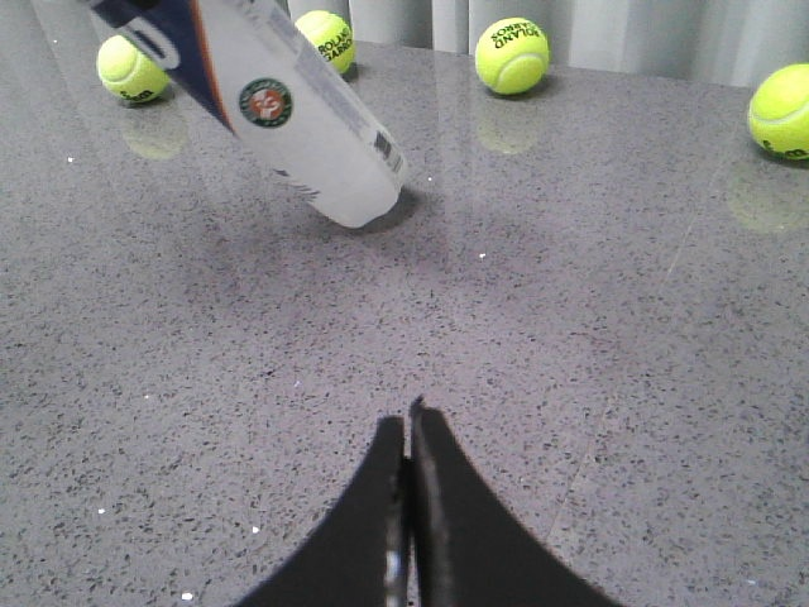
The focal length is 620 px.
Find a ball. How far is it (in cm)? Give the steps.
Pixel: (512, 51)
Edges: (475, 56), (549, 56)
Apparent size = 549 - 475 = 74 px
True size ≈ 6.6 cm
Distance from the camera = focal length × true size / apparent size = 620 × 6.6 / 74 = 55.3 cm
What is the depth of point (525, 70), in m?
0.57
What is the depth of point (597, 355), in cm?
32.8
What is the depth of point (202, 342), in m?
0.36
